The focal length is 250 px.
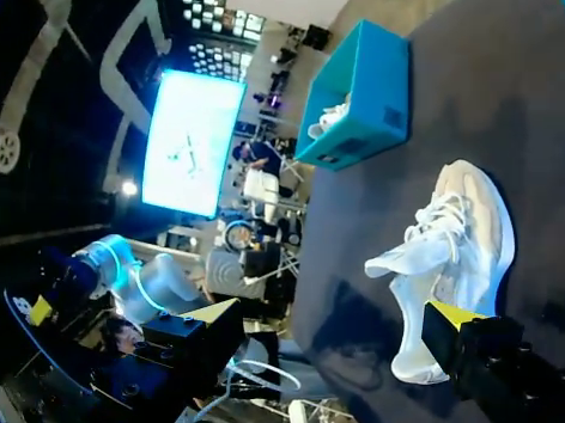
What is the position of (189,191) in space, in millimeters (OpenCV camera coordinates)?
(-717, -148, 1840)

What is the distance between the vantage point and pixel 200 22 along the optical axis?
5134 mm

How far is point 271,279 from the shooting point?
3120mm

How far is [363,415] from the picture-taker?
1.306ft

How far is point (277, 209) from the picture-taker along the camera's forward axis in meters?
3.53

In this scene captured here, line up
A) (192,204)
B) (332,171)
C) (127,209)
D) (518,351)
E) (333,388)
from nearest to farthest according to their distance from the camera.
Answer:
(518,351) < (333,388) < (332,171) < (192,204) < (127,209)

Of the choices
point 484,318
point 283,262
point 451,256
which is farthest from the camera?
point 283,262

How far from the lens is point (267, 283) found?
3180 millimetres

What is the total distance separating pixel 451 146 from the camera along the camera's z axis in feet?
1.08

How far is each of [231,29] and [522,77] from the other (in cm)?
719.3

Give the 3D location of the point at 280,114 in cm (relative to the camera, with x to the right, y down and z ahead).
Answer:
(-11.5, -243.8, 602.3)

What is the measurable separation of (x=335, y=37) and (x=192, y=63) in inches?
158.96

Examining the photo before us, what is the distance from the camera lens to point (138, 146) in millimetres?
5582

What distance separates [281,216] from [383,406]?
3412mm

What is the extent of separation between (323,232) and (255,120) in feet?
18.88

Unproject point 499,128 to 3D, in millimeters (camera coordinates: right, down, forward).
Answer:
(290, -119, 235)

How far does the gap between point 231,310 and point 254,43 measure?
7.31 metres

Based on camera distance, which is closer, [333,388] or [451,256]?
[451,256]

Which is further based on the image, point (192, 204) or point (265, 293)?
point (265, 293)

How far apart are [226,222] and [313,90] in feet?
9.50

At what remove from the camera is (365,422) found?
0.38m

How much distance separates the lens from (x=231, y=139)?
1729 millimetres

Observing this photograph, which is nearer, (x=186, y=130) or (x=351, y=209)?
(x=351, y=209)
